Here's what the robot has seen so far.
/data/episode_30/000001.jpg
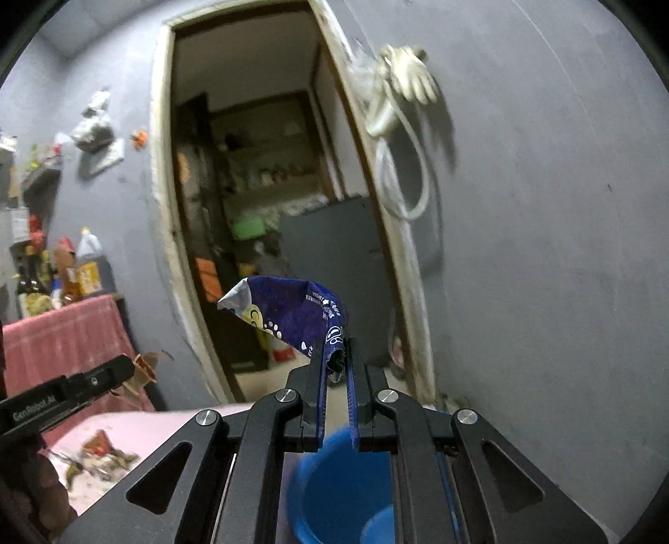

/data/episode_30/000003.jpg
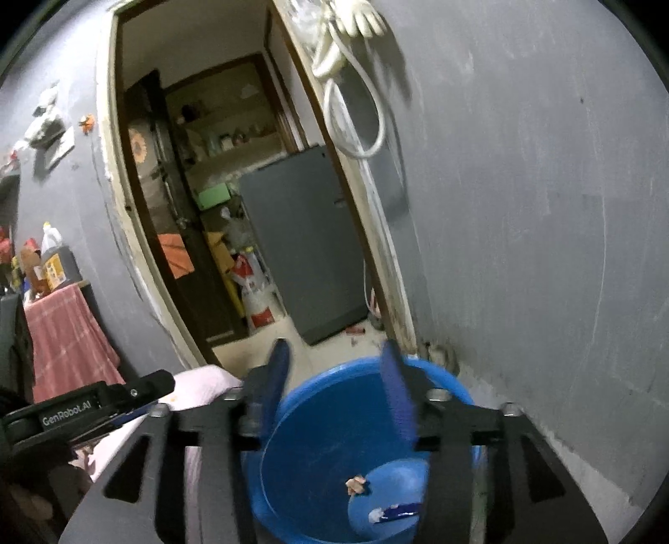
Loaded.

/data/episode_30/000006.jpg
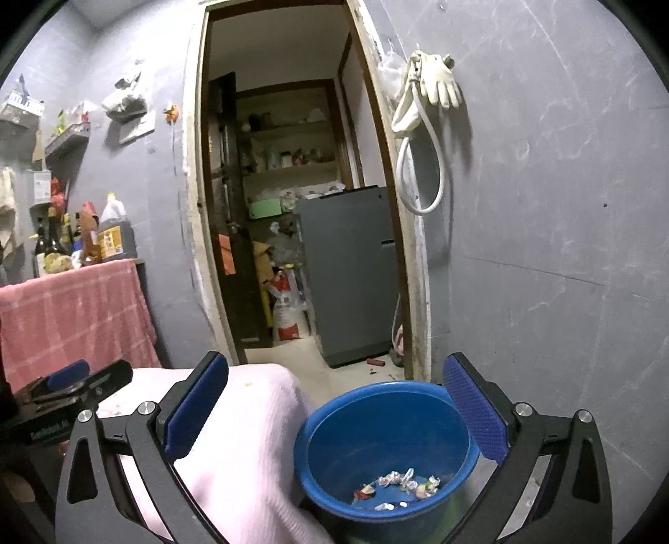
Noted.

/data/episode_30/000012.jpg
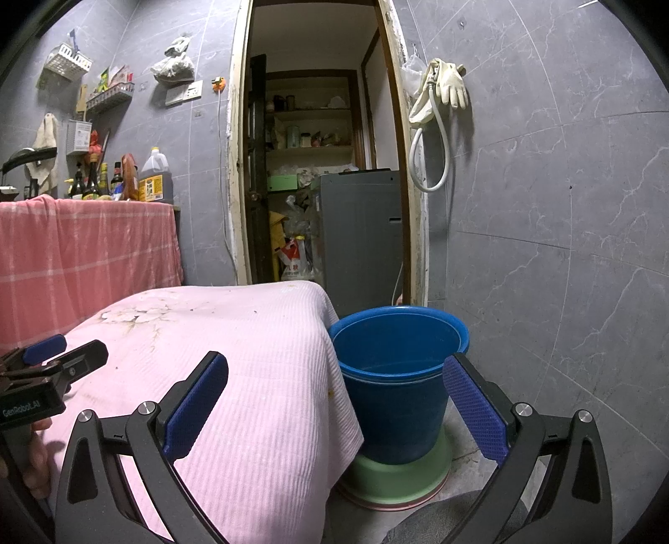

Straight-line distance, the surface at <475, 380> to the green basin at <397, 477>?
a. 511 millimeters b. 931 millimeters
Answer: a
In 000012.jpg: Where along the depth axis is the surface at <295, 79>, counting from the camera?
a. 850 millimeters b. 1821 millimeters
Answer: b
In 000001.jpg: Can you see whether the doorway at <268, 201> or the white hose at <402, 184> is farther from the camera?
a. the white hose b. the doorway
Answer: b
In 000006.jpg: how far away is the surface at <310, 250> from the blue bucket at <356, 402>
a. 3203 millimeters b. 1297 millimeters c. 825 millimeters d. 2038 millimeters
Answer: c
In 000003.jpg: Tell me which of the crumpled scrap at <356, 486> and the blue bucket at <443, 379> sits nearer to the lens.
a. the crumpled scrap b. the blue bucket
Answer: b
